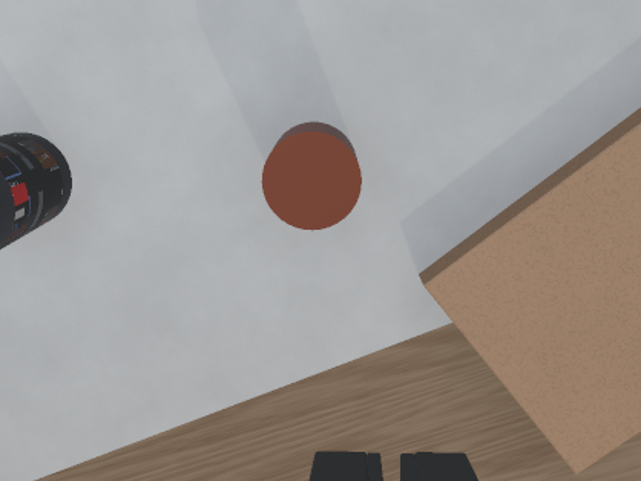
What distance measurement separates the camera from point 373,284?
43.2 centimetres

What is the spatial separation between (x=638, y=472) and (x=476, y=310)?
0.513ft

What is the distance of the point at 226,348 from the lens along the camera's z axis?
442mm

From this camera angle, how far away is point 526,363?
41.8 centimetres

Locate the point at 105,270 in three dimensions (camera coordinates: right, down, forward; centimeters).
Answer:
(-12.4, 1.7, 43.1)

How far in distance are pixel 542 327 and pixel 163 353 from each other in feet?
0.710

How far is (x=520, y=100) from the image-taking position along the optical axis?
40.7 cm

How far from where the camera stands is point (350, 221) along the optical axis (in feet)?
1.389

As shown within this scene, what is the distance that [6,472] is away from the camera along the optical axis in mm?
462

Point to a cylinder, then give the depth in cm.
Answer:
(312, 176), 36.1 cm

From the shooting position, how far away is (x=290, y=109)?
409 mm

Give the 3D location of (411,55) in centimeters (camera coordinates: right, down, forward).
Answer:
(4.9, -9.9, 40.2)

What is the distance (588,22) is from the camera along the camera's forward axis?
0.397 meters
